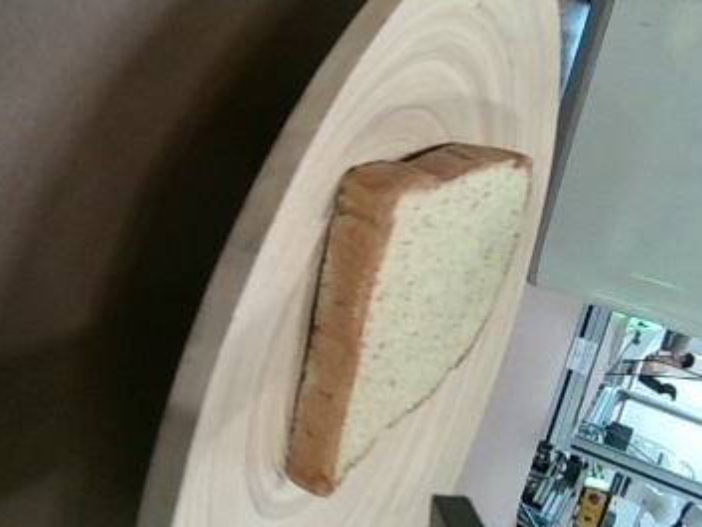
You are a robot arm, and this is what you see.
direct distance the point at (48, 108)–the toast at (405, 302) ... 14.6cm
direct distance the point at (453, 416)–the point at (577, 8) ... 30.4cm
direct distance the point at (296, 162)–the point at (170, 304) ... 6.4cm
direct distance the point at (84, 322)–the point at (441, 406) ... 25.5cm
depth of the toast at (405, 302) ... 26.2cm
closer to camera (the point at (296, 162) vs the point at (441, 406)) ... the point at (296, 162)
